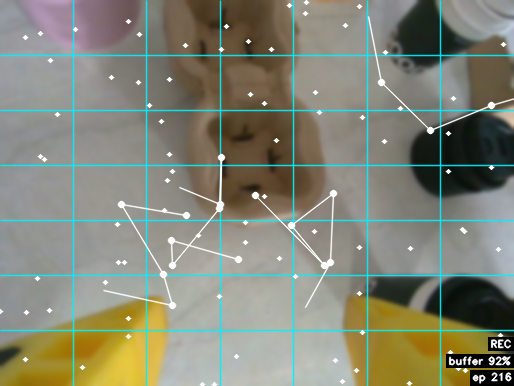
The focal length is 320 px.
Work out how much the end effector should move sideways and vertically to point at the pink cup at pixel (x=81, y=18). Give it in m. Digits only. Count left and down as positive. 0.143, -0.089
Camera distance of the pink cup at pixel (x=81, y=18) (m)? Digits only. 0.261
